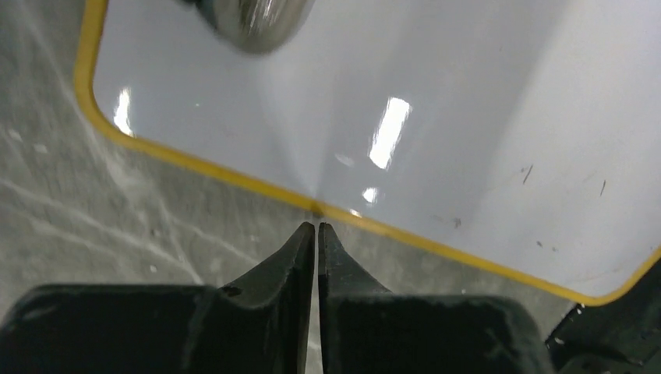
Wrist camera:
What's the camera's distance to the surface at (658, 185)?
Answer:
177 mm
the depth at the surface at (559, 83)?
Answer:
144 mm
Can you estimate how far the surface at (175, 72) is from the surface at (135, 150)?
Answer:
37 mm
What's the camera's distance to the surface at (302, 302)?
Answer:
101 mm
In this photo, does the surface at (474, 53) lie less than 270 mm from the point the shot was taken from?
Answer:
yes
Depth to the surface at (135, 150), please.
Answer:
135 mm
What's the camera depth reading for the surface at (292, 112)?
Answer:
135 mm
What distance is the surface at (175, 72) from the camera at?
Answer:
124 mm
